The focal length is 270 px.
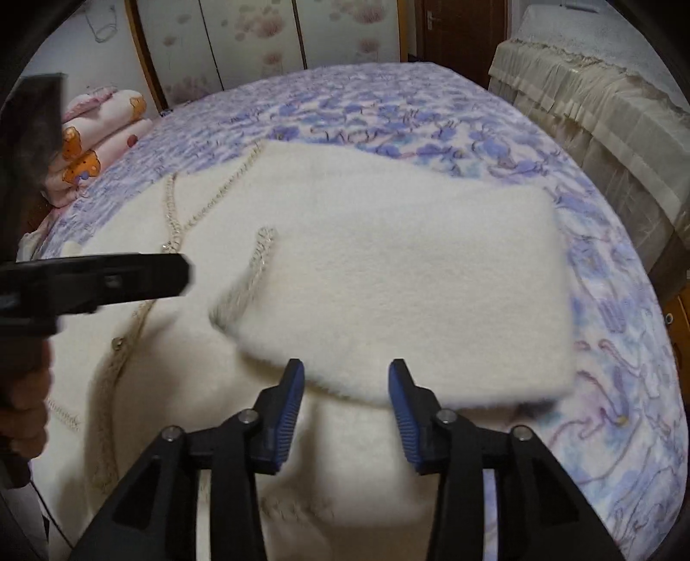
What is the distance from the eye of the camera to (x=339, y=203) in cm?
24.4

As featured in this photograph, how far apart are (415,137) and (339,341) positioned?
314mm

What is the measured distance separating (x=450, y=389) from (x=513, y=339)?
4.6 centimetres

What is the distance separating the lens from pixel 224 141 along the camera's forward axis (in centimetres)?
42.0

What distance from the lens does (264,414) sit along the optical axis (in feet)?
0.263

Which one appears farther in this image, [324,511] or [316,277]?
[316,277]

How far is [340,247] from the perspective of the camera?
7.69 inches

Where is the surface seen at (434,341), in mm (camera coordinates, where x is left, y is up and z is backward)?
(-50, -25, -144)

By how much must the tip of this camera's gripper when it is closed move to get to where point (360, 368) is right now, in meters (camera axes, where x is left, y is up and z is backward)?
(-0.007, -0.004, -0.018)

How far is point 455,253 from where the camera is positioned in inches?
6.52

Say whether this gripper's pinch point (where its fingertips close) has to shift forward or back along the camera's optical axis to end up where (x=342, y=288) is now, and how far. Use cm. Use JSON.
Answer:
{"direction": "forward", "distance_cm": 4.8}

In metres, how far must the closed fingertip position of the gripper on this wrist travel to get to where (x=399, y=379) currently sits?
0.034

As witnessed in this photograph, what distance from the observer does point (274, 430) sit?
0.237 feet

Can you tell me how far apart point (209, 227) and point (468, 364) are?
276 millimetres

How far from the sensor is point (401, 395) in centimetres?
9.5

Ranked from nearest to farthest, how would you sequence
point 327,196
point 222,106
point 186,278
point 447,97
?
1. point 186,278
2. point 327,196
3. point 447,97
4. point 222,106

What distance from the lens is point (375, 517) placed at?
0.102 m

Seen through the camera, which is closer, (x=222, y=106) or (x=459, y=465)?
(x=459, y=465)

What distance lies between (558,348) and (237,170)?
40.3 centimetres

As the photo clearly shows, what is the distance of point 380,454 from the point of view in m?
0.124

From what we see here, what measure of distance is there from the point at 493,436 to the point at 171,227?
1.198ft

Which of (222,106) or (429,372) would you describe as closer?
(429,372)

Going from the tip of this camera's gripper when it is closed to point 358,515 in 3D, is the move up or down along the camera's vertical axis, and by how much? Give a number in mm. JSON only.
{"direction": "down", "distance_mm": 77}

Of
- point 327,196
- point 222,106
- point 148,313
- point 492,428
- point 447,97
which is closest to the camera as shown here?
point 492,428

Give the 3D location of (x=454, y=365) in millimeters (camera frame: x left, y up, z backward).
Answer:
(-59, -37, -132)

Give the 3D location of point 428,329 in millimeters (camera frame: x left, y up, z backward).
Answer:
(-48, -19, -149)

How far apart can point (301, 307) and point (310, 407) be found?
66 millimetres
